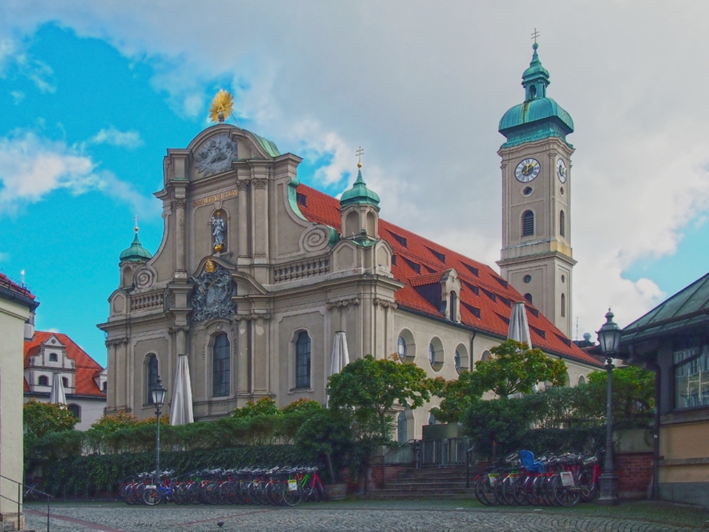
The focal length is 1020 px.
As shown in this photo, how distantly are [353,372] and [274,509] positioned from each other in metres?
8.17

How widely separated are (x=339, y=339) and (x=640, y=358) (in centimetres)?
2058

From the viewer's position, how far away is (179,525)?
78.8 feet

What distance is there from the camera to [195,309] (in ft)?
176

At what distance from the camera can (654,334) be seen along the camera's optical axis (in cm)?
2233

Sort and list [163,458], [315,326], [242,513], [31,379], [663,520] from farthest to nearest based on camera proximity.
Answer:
[31,379] → [315,326] → [163,458] → [242,513] → [663,520]

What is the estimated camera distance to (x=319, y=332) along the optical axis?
48906 mm

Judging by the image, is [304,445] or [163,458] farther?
[163,458]

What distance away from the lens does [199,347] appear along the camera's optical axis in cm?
5353

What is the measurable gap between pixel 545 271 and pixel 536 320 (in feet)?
19.3

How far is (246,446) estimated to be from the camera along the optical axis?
36.4 meters

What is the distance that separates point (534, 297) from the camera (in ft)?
241

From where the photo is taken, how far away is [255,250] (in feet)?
169

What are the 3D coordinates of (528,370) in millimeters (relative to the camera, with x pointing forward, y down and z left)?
(39534, 4045, -6710)

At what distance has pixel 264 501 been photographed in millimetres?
30905

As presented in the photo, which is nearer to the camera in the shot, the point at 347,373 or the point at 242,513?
the point at 242,513

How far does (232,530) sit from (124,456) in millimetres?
19043

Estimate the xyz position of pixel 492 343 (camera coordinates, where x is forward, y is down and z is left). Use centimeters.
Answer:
(5763, 436, -777)

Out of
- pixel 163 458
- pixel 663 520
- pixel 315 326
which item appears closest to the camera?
pixel 663 520

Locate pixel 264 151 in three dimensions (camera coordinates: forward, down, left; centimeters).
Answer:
(5184, -580, 454)

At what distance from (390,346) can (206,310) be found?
429 inches

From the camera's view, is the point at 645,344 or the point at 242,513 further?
the point at 242,513

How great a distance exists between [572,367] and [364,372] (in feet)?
112
